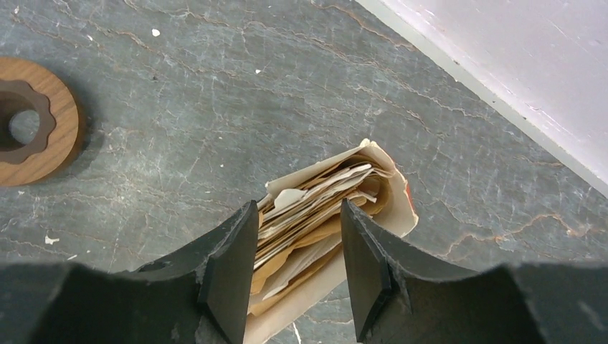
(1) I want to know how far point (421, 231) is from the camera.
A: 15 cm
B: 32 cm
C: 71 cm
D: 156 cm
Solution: B
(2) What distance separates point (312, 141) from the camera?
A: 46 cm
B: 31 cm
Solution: B
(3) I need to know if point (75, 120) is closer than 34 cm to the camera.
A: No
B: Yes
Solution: B
